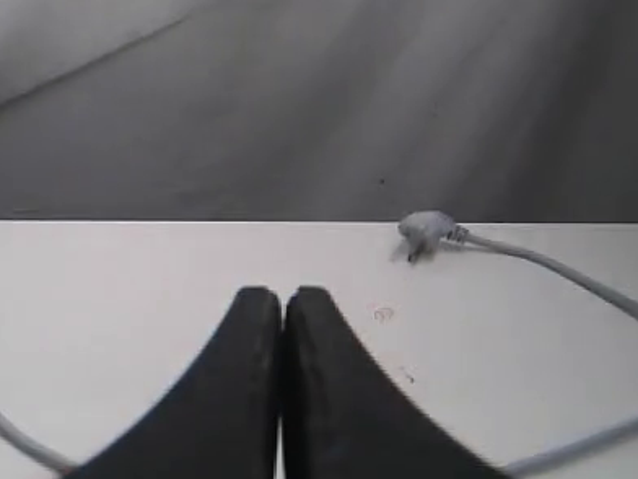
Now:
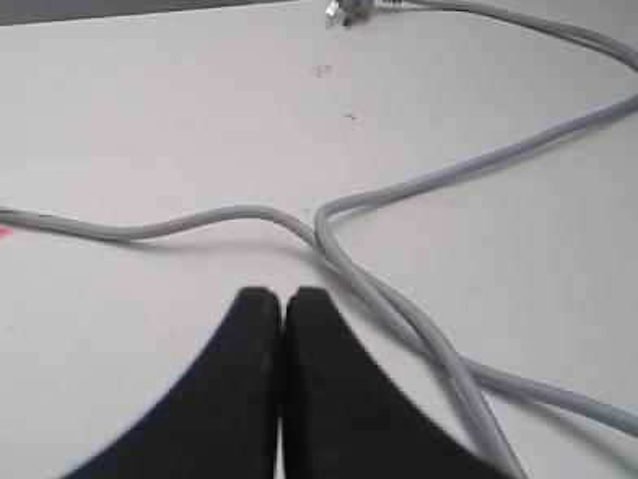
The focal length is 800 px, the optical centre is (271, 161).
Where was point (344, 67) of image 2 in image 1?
[405, 314]
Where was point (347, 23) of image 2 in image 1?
[411, 258]
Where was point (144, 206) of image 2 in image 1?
hidden
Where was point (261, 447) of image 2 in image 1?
on the gripper
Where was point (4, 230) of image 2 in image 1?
out of view
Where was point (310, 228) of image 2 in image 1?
out of view
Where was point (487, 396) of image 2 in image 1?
out of view
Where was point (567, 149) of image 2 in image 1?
[617, 452]
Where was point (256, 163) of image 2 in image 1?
hidden
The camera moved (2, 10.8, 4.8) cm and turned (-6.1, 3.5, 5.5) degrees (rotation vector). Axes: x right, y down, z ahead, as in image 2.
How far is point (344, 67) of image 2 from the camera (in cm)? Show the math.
Same point in image 1: (405, 314)
Lens distortion: small
Corrected for the turn = (405, 314) rotated by (6.1, -3.5, -5.5) degrees = (363, 215)
Disparity in y = 215 - 67 = 148 px
Pixels from centre = 215 - 161 = 54 px
Depth = (focal length * move down - pixels from centre * move ahead) / disparity = (800 * 10.8 - 54 * 4.8) / 148 = (8640 - 259.2) / 148 = 8380.8 / 148 = 56.6 cm
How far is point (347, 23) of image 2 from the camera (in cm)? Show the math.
Same point in image 1: (411, 258)
Lens distortion: small
Corrected for the turn = (411, 258) rotated by (6.1, -3.5, -5.5) degrees = (365, 161)
Disparity in y = 161 - 23 = 138 px
Pixels from centre = 161 - 161 = 0 px
Depth = (focal length * move down - pixels from centre * move ahead) / disparity = (800 * 10.8 - 0 * 4.8) / 138 = (8640 - 0) / 138 = 8640 / 138 = 62.6 cm
